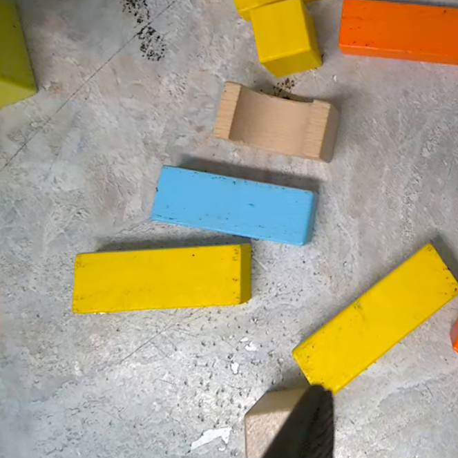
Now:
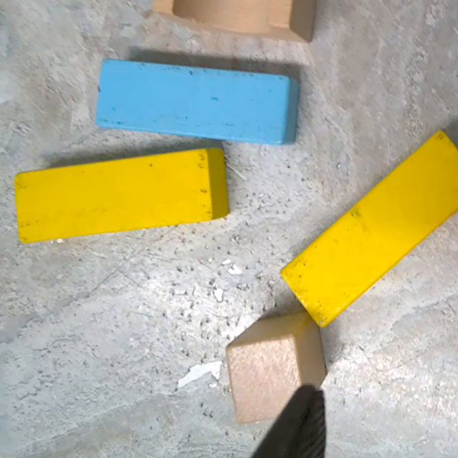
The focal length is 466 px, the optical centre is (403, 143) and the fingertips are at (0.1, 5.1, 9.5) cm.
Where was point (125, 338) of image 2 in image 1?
[149, 402]
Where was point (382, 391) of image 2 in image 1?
out of view
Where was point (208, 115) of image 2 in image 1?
[244, 217]
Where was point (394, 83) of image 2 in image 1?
[394, 200]
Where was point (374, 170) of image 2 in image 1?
[373, 270]
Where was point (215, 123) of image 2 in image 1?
[249, 224]
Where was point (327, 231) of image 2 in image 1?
[333, 319]
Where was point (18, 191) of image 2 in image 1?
[77, 269]
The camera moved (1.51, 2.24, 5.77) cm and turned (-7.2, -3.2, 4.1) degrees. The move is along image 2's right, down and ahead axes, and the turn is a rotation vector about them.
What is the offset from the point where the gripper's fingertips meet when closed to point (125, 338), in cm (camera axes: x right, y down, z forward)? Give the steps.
In image 1: (149, 402)
Lens distortion: small
Corrected for the turn = (149, 402) rotated by (7.2, 3.2, -4.1) degrees = (211, 339)
Parallax in x = 211 − 125 = 86 px
Pixels from centre = 211 − 403 = -192 px
Depth = (focal length × move right − pixels from centre × move ahead) ÷ parallax = (466 × 1.51 − (-192) × 5.77) ÷ 86 = (703.66 − (-1107.84)) ÷ 86 = 1811.5 ÷ 86 = 21.1 cm
Right of the camera ≈ -12.7 cm
Down from the camera ≈ 8.2 cm
From the fingertips = (right, down, depth) − fingertips = (-12.7, 8.2, 21.1) − (0.1, 5.1, 9.5) = (-12.8, 3.1, 11.6) cm
Between the fingers? no
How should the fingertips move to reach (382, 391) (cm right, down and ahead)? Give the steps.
In image 1: out of view, so can't triangulate
Depth ≈ 21.2 cm
Right of the camera ≈ -1.0 cm
Down from the camera ≈ 10.5 cm
From the fingertips = (right, down, depth) − fingertips = (-1.0, 10.5, 21.2) − (0.1, 5.1, 9.5) = (-1.1, 5.4, 11.7) cm
Between the fingers? no
